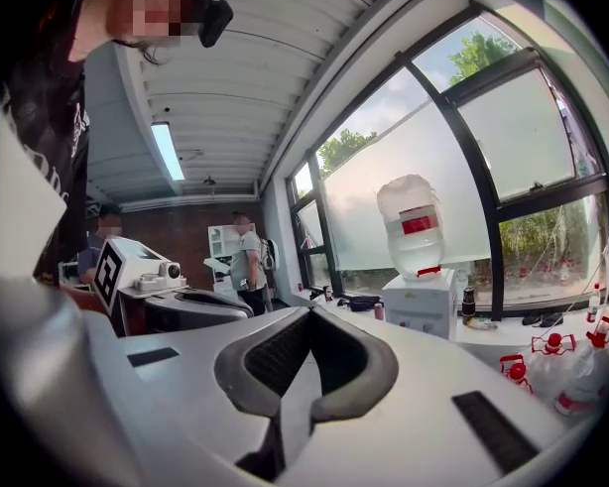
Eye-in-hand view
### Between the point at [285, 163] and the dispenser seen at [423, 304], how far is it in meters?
About 2.64 m

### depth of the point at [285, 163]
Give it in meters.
About 2.39 m

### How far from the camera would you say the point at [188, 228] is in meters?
About 2.83 m

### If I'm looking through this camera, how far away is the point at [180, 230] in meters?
About 2.75 m

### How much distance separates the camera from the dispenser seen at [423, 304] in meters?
About 0.50 m

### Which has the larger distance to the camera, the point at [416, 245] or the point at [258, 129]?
The point at [258, 129]

